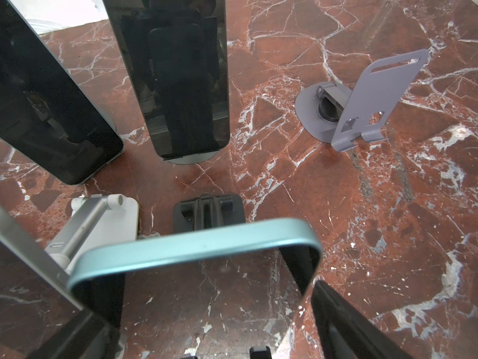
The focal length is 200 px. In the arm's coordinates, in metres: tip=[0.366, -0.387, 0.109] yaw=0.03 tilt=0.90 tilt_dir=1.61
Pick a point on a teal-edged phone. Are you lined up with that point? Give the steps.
Teal-edged phone: at (193, 245)
Spot straight below the gripper: (218, 287)
Gap right in the image ≈ -0.005 m
Gap up in the image ≈ 0.013 m
Image right, in the arm's axes = (cos(yaw), sin(yaw)) = (cos(0.03), sin(0.03)) = (1.000, 0.030)
Image up, in the arm's axes = (-sin(yaw), cos(yaw)) = (-0.030, 1.000)
Move = gap right · image right + gap up · image up = -0.005 · (1.000, 0.030) + 0.013 · (-0.030, 1.000) = (-0.005, 0.013) m
Target = tip + move = (0.366, -0.387) + (-0.005, 0.013) = (0.361, -0.374) m
Length of the move = √((-0.005)² + 0.013²) = 0.014 m
Lined up (within 0.02 m)? 0.014 < 0.02, so yes
